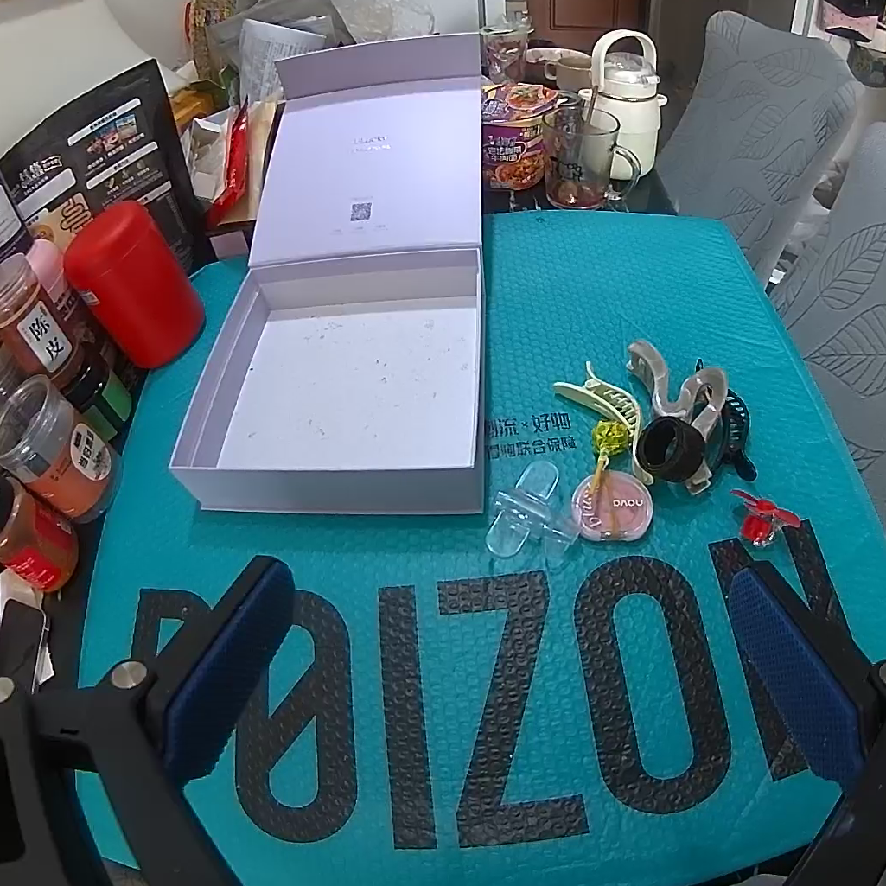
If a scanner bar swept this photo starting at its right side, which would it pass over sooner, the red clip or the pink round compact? the red clip
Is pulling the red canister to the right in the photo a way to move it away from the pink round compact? no
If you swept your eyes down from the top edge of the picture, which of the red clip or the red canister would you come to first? the red canister
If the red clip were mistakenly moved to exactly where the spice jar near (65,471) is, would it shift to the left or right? left
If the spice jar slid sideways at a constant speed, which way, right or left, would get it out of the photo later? right
